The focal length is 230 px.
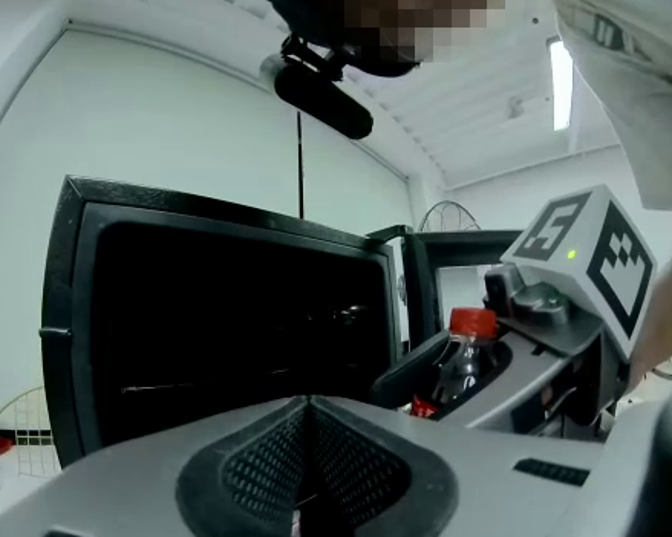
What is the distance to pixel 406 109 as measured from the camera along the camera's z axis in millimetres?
1969

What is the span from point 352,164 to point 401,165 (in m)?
0.758

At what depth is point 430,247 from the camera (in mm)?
288

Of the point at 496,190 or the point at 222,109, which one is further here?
the point at 496,190

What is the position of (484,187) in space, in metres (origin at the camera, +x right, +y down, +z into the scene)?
(1.928, -1.065, 2.731)

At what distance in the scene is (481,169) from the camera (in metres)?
2.680

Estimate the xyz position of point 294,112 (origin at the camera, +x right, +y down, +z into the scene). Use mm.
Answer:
(-284, -1172, 1553)

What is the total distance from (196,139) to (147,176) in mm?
339

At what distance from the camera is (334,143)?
1.807 meters

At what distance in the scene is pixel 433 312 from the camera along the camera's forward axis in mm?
277

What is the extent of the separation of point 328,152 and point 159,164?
3.970ft

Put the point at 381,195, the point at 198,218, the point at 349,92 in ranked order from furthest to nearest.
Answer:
the point at 381,195 → the point at 349,92 → the point at 198,218

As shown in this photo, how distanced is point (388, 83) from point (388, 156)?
702mm

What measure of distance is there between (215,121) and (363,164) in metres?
1.325

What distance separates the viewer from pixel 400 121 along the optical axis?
83.24 inches

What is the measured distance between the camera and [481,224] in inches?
107.86

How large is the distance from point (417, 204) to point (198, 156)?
2264mm

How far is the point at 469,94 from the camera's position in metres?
1.734

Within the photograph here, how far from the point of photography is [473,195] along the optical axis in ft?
9.249

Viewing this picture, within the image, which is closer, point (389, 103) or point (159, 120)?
point (159, 120)

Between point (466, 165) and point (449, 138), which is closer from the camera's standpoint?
point (449, 138)

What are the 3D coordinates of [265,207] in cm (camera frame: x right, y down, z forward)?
(-39.4, -35.3, 126.3)

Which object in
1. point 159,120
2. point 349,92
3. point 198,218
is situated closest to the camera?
point 198,218
